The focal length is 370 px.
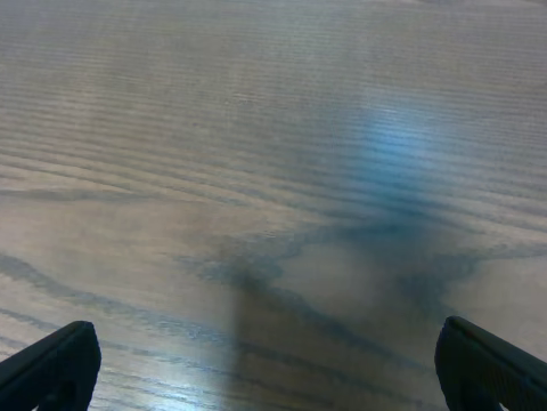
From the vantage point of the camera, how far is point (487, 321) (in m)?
0.186

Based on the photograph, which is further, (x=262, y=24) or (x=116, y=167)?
(x=262, y=24)

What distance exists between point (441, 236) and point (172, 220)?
0.151m

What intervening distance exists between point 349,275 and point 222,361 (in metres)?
0.079

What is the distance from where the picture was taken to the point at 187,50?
269 millimetres

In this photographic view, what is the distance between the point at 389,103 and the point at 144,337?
0.202 meters

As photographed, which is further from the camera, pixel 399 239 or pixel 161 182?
pixel 161 182

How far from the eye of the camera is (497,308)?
0.188m

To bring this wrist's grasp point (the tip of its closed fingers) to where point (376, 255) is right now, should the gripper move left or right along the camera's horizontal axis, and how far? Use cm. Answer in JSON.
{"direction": "right", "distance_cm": 6.0}

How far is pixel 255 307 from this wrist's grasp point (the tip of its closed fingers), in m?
0.101

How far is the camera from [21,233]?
0.714ft

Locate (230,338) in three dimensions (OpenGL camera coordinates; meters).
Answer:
(-0.022, -0.068, -0.189)

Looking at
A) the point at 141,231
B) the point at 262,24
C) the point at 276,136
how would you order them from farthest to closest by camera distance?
the point at 262,24
the point at 276,136
the point at 141,231

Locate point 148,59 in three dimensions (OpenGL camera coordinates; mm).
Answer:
(-92, 107, -268)

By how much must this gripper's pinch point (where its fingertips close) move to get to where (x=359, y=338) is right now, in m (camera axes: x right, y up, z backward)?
(0.047, -0.032, -0.091)

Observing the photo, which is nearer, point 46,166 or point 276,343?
point 276,343

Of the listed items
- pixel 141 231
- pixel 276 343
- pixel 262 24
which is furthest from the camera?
pixel 262 24

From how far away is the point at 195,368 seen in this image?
0.184m

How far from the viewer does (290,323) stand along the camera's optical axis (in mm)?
190

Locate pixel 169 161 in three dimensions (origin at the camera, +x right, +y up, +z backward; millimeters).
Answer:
(-66, 28, -232)

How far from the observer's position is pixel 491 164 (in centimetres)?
22.0

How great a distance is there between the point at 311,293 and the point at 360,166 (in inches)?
3.23

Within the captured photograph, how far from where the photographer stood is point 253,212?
21.5 centimetres

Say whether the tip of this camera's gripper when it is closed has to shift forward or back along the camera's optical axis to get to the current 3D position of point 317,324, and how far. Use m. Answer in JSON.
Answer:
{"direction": "forward", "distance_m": 0.095}

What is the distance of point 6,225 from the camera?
22.0 cm

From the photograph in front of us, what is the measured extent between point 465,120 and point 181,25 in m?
0.213
